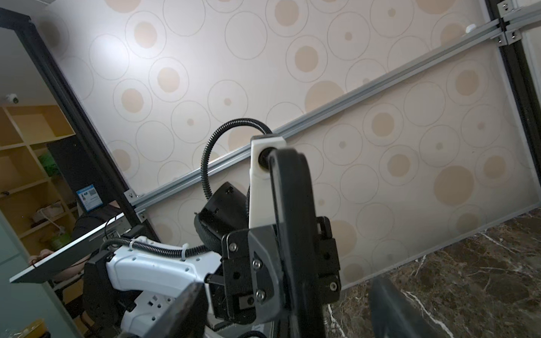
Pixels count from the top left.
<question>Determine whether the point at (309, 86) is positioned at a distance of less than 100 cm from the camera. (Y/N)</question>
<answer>Y</answer>
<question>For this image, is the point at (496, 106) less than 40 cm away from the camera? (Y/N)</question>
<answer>N</answer>
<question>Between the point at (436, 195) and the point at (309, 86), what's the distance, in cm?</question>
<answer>43.4 cm</answer>
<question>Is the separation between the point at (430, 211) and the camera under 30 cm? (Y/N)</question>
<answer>N</answer>
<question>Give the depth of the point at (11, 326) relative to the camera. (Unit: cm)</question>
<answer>226.1 cm</answer>
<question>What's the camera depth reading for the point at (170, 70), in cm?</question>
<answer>64.9 cm</answer>
